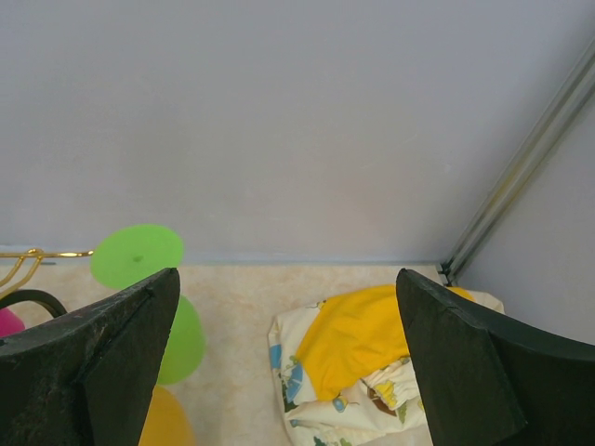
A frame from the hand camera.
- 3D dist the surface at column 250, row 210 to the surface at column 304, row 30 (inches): 11.1
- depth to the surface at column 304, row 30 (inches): 15.8
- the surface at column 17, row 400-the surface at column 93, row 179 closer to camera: surface at column 17, row 400
